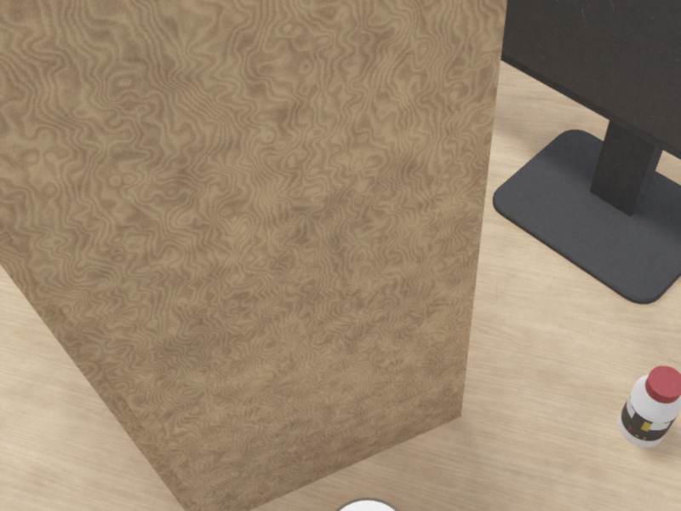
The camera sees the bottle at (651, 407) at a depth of 26.7 inches.
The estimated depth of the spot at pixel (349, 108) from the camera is 15.3 inches.
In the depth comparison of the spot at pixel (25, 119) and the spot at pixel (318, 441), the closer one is the spot at pixel (25, 119).
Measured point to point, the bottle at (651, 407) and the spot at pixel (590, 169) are 13.5 inches apart.
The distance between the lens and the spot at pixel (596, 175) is 34.6 inches.
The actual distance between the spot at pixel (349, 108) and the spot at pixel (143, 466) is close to 19.9 inches.
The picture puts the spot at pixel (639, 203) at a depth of 34.5 inches.
